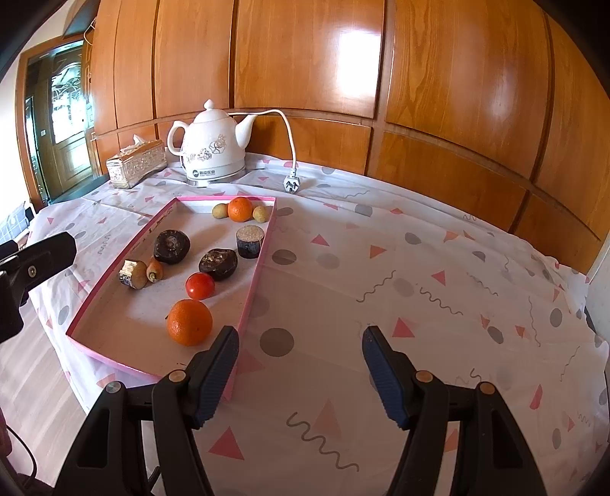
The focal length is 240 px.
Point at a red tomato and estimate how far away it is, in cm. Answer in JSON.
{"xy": [199, 286], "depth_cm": 22.0}
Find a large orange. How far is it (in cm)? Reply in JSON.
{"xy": [190, 322], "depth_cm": 17.1}
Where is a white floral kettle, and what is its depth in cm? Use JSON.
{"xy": [214, 152], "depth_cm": 43.2}
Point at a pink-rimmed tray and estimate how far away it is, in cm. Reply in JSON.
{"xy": [236, 280], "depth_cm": 25.7}
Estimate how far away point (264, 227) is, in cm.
33.9
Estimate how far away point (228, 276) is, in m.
0.251
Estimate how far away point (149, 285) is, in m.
0.239
